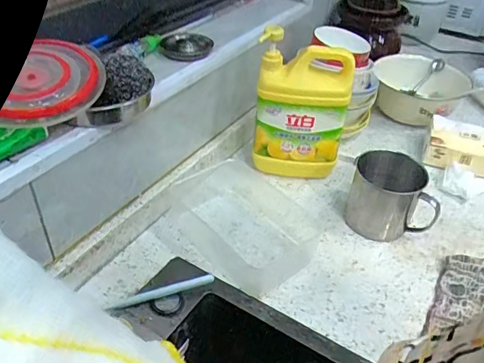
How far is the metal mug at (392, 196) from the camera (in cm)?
71.4
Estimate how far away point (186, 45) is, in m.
0.693
